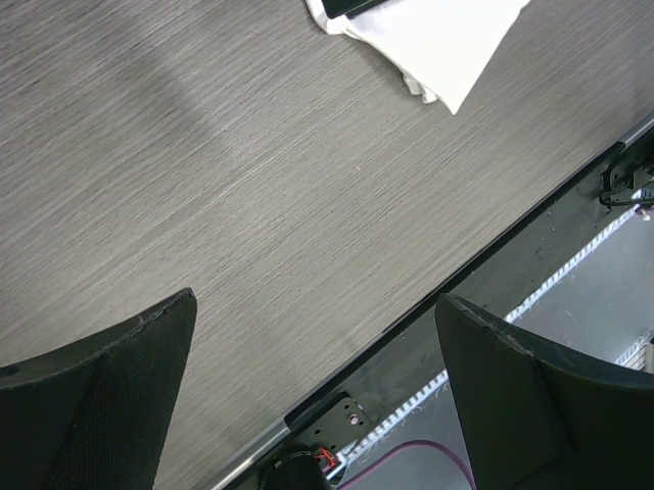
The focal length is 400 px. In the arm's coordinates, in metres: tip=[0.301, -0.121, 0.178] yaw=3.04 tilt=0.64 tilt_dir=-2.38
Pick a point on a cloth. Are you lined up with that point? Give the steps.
Cloth: pixel (441, 43)
Where the gripper would land if lowered straight down: (219, 190)
Offset right in the image ≈ 0.170 m
Offset up in the image ≈ 0.099 m
Image right, in the arm's axes = (cos(yaw), sin(yaw)) = (cos(3.04), sin(3.04)) = (-0.995, 0.101)
Image up, in the arm's axes = (-sin(yaw), cos(yaw)) = (-0.101, -0.995)
Move = offset right × image right + offset up × image up = 0.170 × (-0.995, 0.101) + 0.099 × (-0.101, -0.995) = (-0.179, -0.081) m
New position = tip + move = (0.301, -0.121) + (-0.179, -0.081) = (0.122, -0.202) m
Length of the move = √((-0.179)² + (-0.081)²) = 0.196 m
Lined up (within 0.02 m)? 0.196 ≥ 0.02, so no
